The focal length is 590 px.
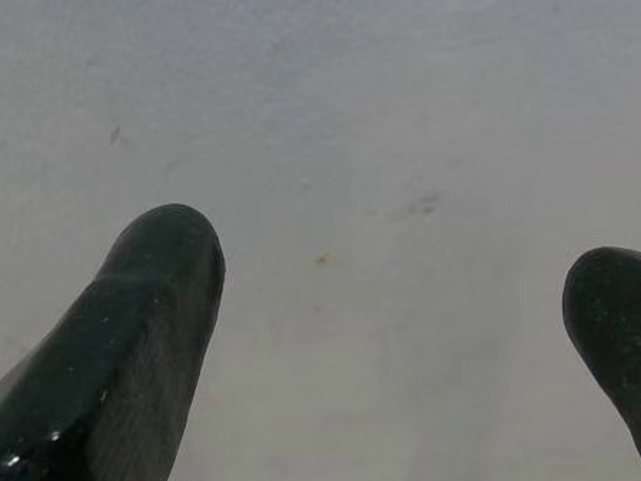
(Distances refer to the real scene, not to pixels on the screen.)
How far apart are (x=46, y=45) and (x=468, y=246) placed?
0.282 metres

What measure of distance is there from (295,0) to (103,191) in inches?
5.39

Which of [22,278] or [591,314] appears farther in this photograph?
[22,278]

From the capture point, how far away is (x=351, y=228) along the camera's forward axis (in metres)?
0.366

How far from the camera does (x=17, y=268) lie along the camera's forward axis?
12.38 inches

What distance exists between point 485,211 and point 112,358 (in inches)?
13.98

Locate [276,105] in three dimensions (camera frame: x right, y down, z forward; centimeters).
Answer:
(-2.3, -7.2, 30.7)

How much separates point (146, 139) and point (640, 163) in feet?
1.121

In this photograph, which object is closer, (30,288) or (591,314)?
(591,314)

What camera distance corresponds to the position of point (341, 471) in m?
0.501

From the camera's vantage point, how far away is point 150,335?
0.070 meters

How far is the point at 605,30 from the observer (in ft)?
1.124

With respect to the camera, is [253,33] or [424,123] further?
[424,123]

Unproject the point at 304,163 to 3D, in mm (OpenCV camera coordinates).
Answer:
(-9, -44, 331)

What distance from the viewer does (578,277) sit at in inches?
3.91

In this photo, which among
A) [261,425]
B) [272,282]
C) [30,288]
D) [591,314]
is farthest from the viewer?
[261,425]

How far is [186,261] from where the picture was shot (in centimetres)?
8.7

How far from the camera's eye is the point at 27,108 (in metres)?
0.274

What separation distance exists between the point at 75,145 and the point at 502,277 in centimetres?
30.2

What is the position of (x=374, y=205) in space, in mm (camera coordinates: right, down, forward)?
(34, -22, 361)

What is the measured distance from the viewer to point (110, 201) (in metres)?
0.309

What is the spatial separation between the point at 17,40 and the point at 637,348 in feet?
0.888

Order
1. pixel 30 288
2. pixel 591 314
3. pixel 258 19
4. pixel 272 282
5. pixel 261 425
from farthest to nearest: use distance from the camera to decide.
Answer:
pixel 261 425 → pixel 272 282 → pixel 30 288 → pixel 258 19 → pixel 591 314
